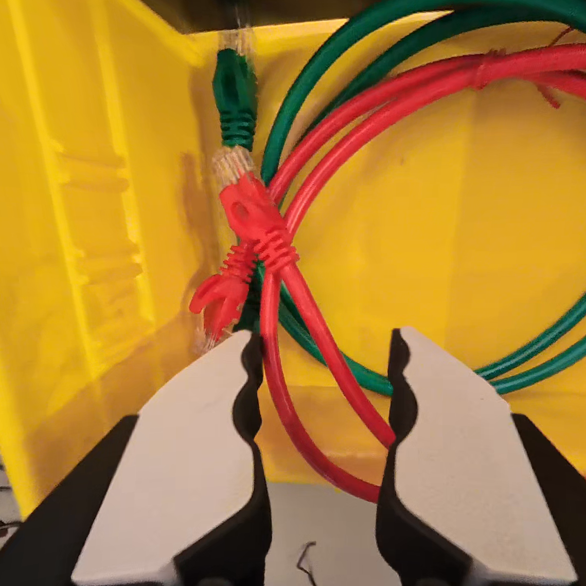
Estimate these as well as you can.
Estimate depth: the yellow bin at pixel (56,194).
approximately 106 millimeters

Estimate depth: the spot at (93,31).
approximately 121 millimeters

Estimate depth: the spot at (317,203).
approximately 168 millimeters

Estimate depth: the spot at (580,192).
approximately 149 millimeters

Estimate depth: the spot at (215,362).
approximately 109 millimeters

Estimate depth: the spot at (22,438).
approximately 93 millimeters

